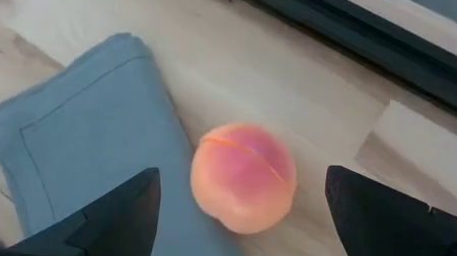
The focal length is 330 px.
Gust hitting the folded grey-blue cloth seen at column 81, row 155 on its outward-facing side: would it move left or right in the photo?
right
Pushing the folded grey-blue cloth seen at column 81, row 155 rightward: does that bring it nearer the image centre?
yes
